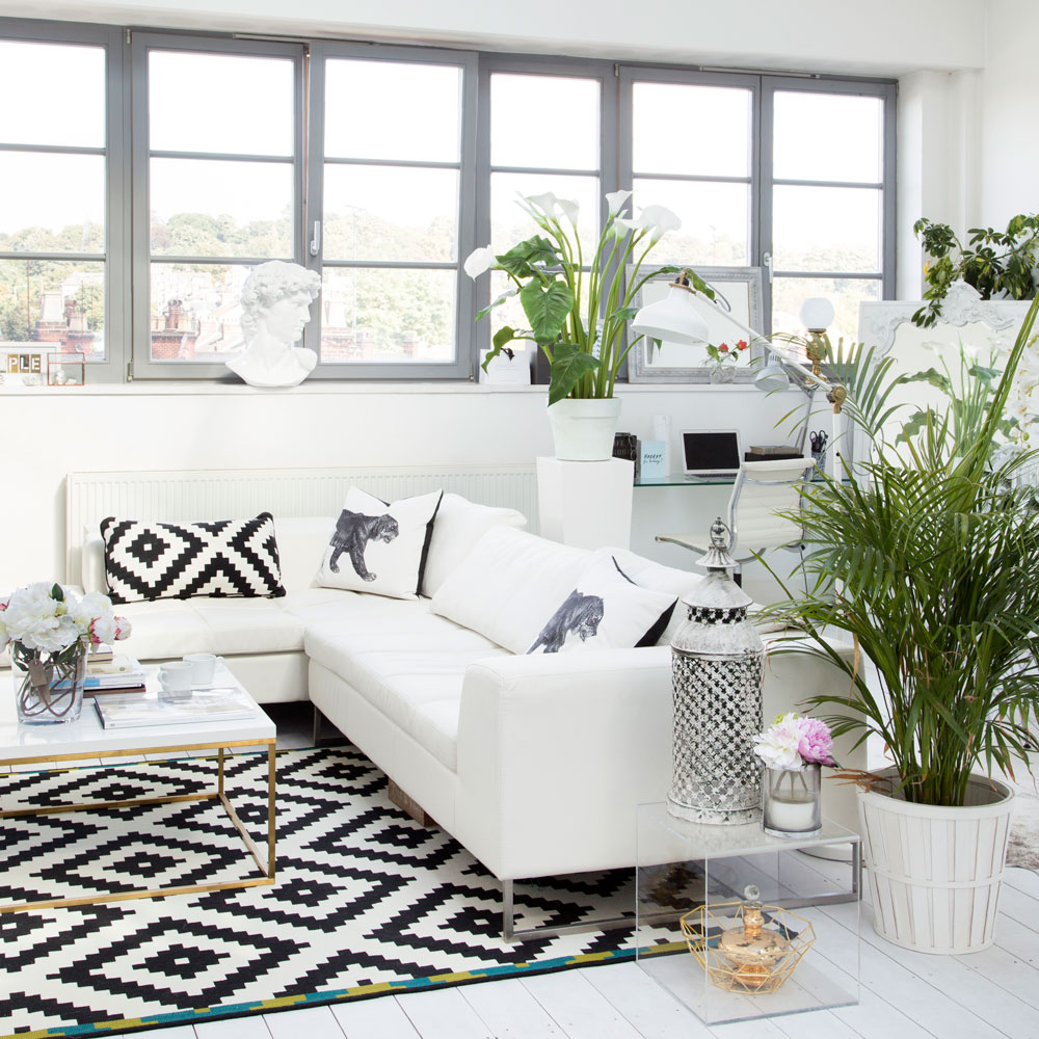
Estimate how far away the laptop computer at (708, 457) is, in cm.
615.2
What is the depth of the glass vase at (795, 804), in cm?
268.8
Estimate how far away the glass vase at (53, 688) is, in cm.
333.8
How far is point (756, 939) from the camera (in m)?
2.695
